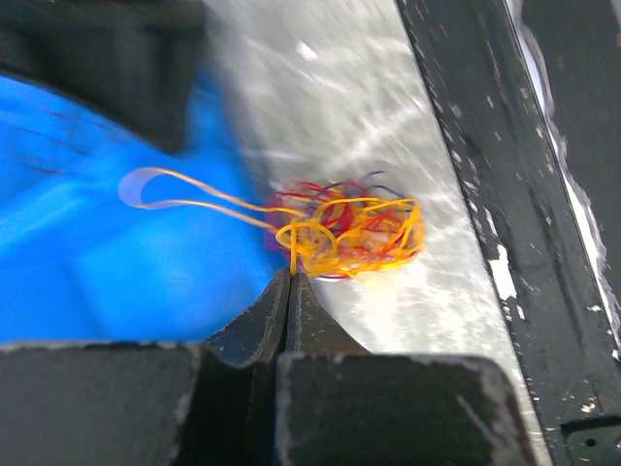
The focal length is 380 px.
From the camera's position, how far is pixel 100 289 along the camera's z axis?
372 mm

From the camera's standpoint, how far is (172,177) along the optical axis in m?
0.249

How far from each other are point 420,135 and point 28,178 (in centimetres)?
36.7

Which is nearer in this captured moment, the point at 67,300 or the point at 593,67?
the point at 593,67

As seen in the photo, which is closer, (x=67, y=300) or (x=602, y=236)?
(x=602, y=236)

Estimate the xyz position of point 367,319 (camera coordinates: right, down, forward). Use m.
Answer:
(0.047, 0.068, 0.308)

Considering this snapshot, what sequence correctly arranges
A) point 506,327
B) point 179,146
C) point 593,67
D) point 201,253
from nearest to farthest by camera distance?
1. point 179,146
2. point 593,67
3. point 506,327
4. point 201,253

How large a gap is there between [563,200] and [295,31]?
23.1cm

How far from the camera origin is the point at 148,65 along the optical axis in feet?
0.466

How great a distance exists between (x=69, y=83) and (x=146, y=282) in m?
0.254

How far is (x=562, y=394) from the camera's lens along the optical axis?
0.900 feet

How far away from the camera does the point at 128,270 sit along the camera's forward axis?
36.1cm

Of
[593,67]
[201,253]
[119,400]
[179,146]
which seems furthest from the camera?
[201,253]

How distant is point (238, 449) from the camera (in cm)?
5.6

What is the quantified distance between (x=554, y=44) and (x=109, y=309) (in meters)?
0.428

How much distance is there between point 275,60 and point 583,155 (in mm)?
231

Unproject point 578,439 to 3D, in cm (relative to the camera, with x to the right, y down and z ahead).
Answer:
(19.3, 14.6, 26.8)

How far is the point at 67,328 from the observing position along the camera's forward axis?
13.69 inches

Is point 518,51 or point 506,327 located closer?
point 518,51

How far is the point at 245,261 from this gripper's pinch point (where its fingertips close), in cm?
18.5

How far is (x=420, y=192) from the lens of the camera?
284mm

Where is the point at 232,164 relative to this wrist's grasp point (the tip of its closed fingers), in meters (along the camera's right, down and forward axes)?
(-0.049, -0.068, 0.122)

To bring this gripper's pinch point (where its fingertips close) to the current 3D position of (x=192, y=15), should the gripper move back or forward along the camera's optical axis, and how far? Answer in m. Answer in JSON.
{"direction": "back", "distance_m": 0.019}

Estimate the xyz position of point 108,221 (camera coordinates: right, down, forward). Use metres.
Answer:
(-0.159, -0.011, 0.298)

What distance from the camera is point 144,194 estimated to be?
10.43 inches

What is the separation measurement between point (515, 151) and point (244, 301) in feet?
0.794

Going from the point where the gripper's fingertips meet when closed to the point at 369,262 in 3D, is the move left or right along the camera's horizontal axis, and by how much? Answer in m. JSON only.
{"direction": "right", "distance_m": 0.051}
